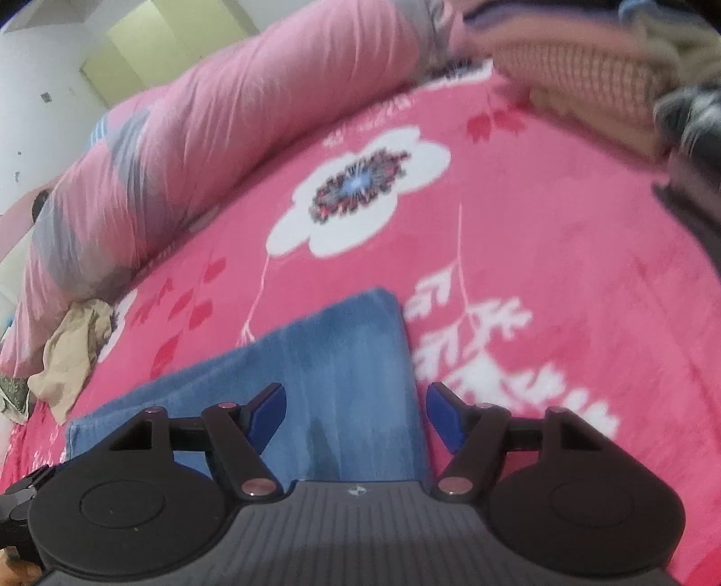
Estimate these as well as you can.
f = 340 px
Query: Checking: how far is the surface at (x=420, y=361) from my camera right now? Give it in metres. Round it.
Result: 0.19 m
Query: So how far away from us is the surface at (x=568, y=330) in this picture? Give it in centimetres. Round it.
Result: 15 cm
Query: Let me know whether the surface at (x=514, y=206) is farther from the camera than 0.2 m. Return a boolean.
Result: true
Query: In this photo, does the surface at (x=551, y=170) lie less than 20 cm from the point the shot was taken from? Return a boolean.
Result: false
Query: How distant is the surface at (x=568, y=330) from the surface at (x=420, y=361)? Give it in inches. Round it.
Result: 3 in
